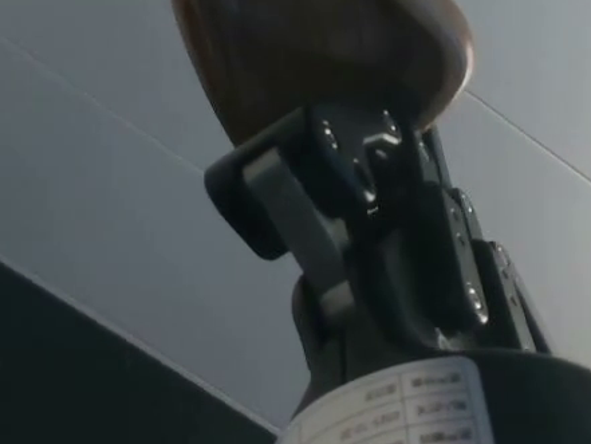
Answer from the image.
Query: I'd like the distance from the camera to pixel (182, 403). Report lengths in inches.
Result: 66.5 inches
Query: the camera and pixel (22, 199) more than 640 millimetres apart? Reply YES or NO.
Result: YES
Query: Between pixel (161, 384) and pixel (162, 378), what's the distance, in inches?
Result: 0.5 inches
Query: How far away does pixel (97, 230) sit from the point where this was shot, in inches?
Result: 62.7 inches
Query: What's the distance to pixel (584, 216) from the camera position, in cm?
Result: 147.0 centimetres
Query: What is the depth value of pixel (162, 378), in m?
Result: 1.695 metres
